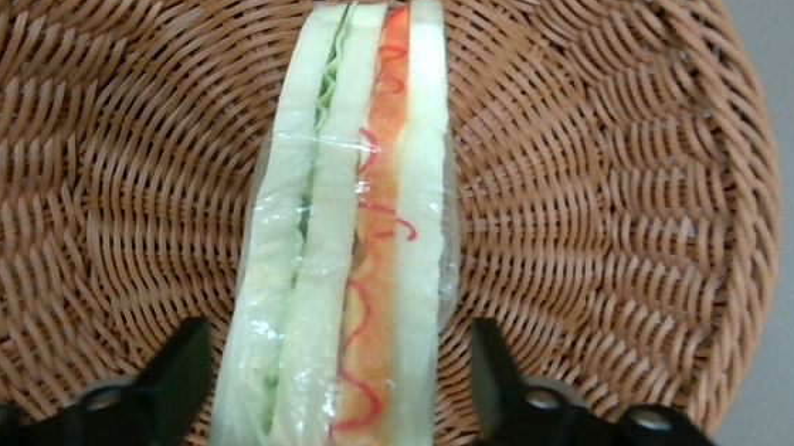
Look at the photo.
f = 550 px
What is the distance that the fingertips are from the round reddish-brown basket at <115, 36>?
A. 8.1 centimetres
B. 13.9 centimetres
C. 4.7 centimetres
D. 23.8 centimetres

B. 13.9 centimetres

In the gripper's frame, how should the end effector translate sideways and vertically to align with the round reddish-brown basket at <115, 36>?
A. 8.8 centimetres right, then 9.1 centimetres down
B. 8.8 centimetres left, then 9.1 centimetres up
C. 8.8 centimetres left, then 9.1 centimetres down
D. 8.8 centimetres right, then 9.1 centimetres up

B. 8.8 centimetres left, then 9.1 centimetres up

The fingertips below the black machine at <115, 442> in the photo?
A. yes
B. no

B. no

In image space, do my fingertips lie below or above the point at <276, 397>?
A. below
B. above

B. above

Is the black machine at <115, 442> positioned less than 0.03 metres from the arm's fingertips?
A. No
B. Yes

A. No

